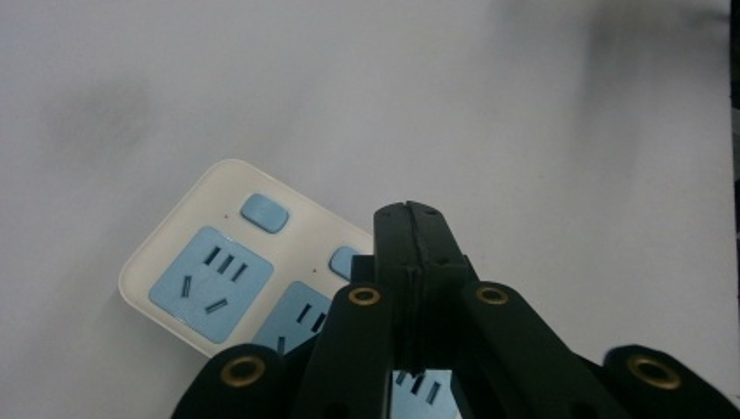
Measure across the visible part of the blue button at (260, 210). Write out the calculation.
True size ≈ 1.9 cm
Edge pixels: (247, 202), (284, 225)
Size in the image = √((284 - 247)² + (225 - 202)²) = 44 px
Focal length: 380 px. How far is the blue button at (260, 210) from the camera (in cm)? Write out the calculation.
Distance from the camera = focal length · true size / size in the image = 380 · 1.9 / 44 = 16.4 cm
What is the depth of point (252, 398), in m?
0.05
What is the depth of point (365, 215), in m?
0.19
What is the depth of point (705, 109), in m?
0.25
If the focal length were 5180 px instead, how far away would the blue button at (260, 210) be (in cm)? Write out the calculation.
Distance from the camera = focal length · true size / size in the image = 5180 · 1.9 / 44 = 223.7 cm
